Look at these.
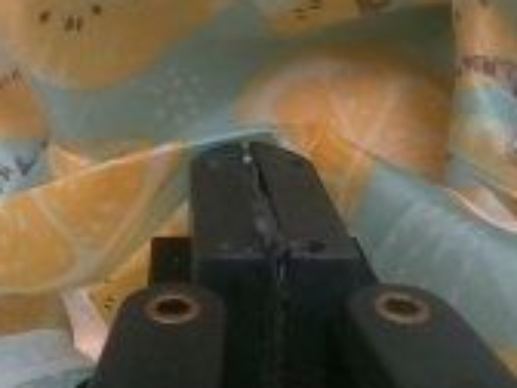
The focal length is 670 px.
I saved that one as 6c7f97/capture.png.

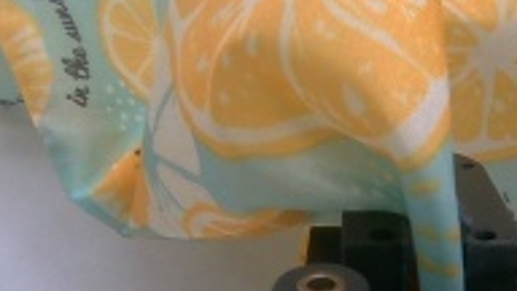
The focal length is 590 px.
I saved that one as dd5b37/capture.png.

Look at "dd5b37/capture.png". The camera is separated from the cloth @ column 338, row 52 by 8.0 centimeters.
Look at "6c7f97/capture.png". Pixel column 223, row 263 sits 7.7 centimeters from the camera.
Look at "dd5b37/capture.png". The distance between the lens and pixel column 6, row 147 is 21.5 centimeters.
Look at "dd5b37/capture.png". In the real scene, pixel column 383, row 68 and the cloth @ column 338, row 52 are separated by 0.7 centimeters, point to point.
